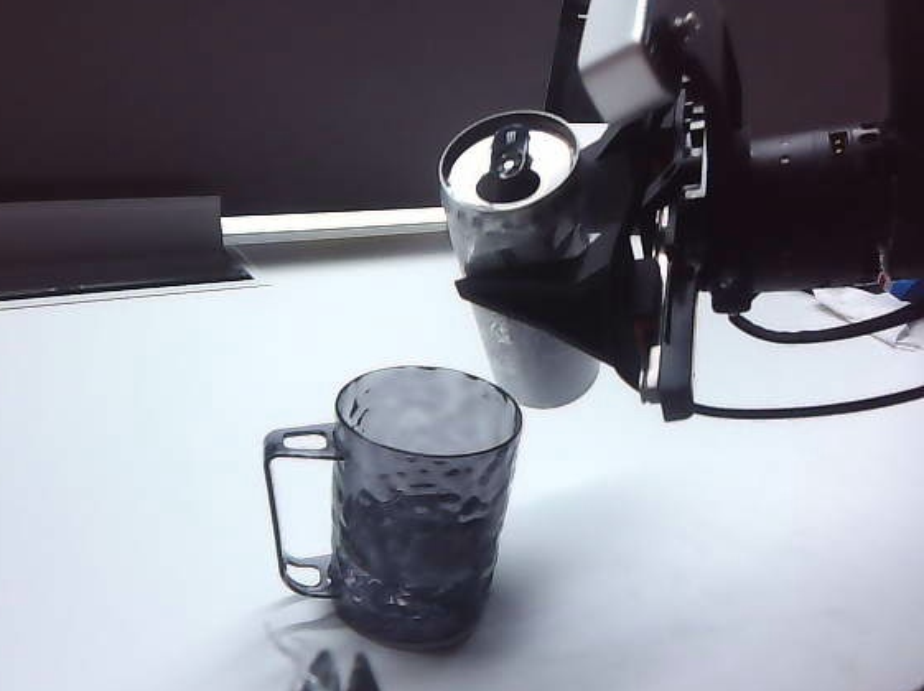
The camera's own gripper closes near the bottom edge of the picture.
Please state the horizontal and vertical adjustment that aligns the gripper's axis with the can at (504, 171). right 4.2 cm; up 1.4 cm
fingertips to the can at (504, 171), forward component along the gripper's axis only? 21.5 cm
